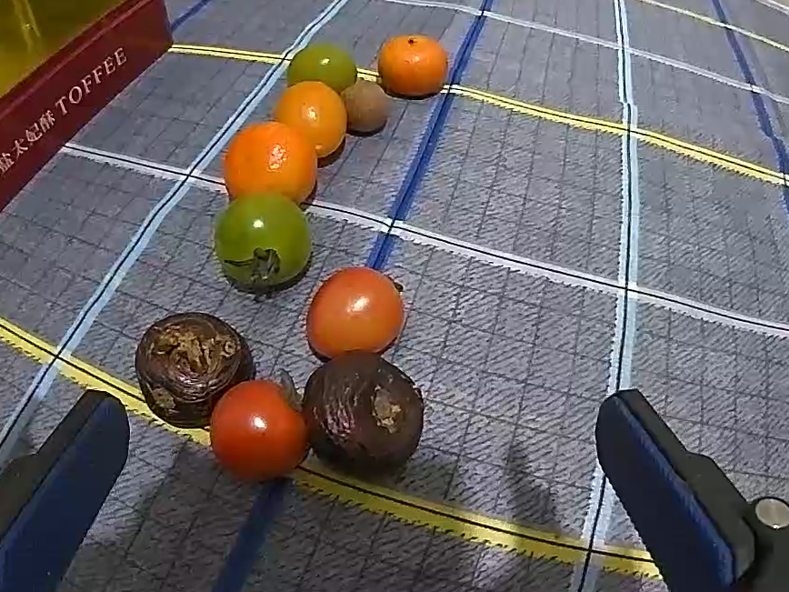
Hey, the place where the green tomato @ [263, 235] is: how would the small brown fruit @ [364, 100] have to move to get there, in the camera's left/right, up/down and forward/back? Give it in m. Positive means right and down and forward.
-0.036, 0.065, -0.069
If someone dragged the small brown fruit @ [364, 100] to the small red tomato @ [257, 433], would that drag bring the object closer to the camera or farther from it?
closer
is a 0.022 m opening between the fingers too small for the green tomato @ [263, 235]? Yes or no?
Yes
